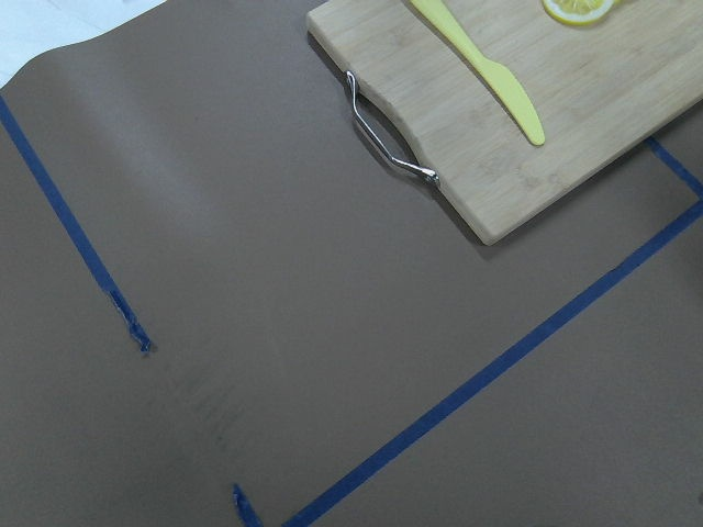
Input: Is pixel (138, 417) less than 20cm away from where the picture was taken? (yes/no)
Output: no
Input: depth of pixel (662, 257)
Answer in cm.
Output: ~36.8cm
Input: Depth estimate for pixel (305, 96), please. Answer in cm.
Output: ~40.4cm
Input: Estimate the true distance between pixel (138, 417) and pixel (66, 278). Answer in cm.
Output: ~11.2cm
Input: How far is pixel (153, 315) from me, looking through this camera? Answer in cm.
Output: ~35.0cm
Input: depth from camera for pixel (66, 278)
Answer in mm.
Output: ~357mm
